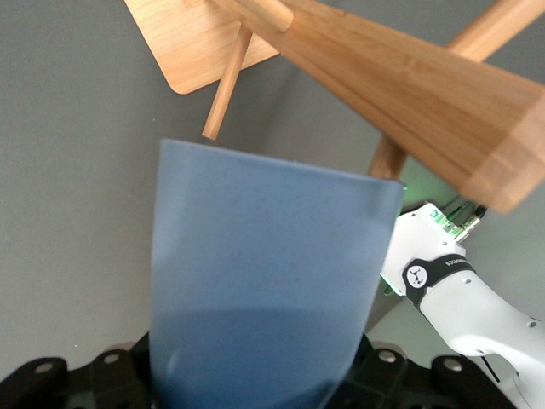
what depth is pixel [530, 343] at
419 millimetres.
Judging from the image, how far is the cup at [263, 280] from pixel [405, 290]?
551 millimetres.
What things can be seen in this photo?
There is a blue cup, a wooden stand with pegs, a white robot arm and black gripper parts against a grey background.
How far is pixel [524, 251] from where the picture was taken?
761 millimetres.
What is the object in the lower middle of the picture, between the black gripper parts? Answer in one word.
Cup
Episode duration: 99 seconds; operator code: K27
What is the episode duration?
99 seconds
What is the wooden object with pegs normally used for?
It is normally used for hanging mugs.
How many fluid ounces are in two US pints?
There are 32 US fluid ounces in two US pints.
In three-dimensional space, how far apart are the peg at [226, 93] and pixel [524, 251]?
837 millimetres.
